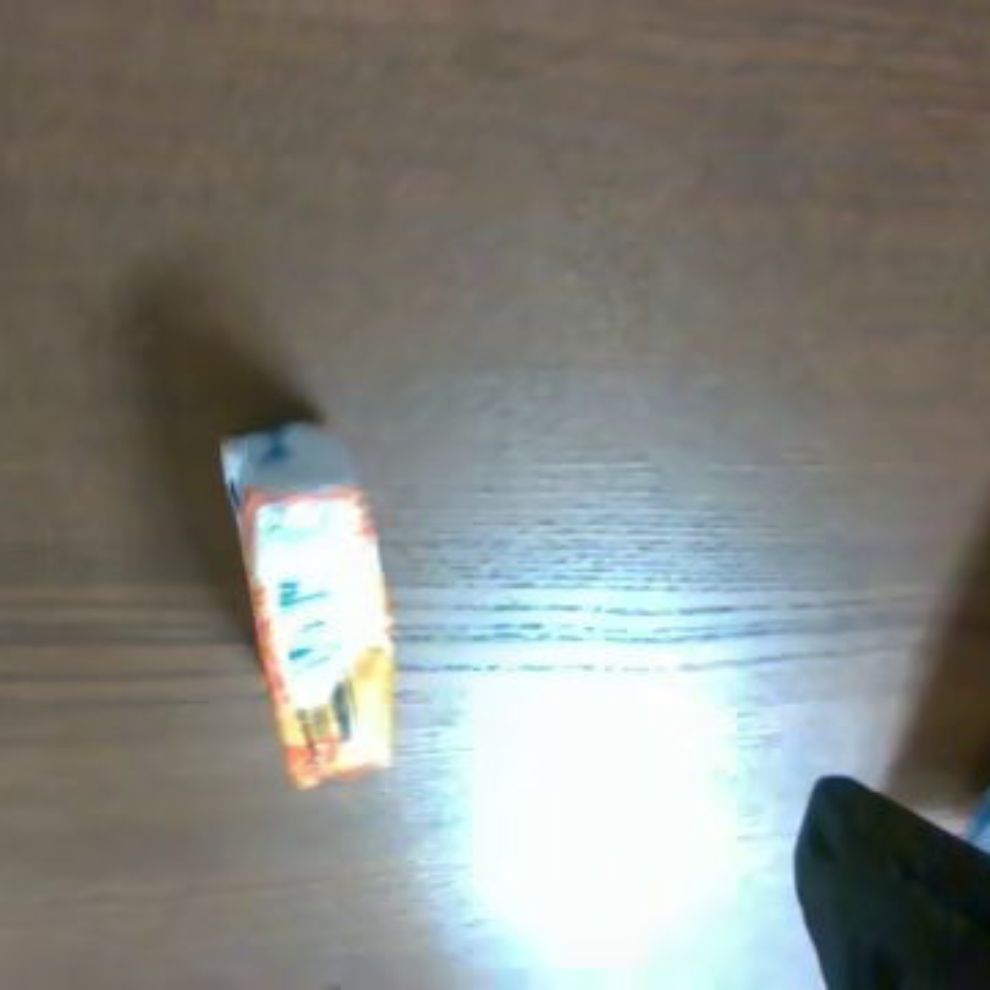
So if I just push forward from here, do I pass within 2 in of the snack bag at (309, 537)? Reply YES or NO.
YES

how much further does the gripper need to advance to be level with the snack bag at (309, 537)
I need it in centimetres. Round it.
About 10 cm.

